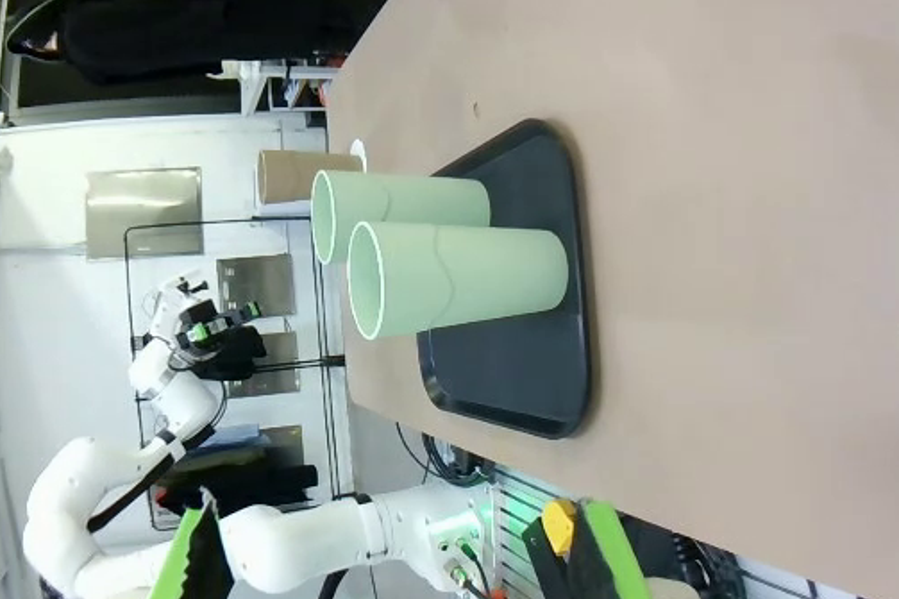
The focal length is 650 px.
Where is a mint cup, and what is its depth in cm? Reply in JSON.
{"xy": [419, 276], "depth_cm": 44.5}
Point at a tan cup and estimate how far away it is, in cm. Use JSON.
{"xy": [286, 174], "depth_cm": 93.8}
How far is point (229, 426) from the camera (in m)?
4.189
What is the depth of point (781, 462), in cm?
30.8
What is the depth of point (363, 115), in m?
0.961
